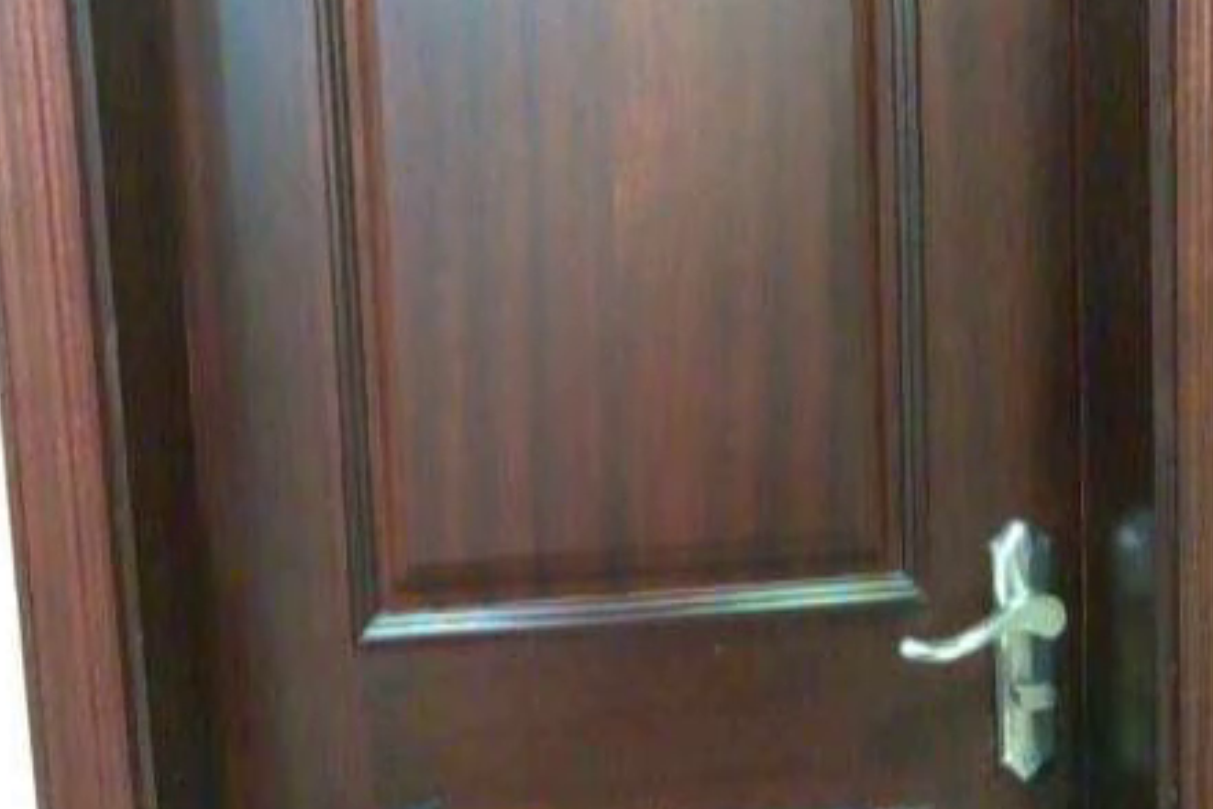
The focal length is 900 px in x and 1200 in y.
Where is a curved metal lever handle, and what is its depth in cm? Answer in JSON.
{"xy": [1038, 615], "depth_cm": 63.0}
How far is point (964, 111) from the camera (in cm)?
65.9
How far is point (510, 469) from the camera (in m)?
0.69
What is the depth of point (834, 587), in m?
0.68
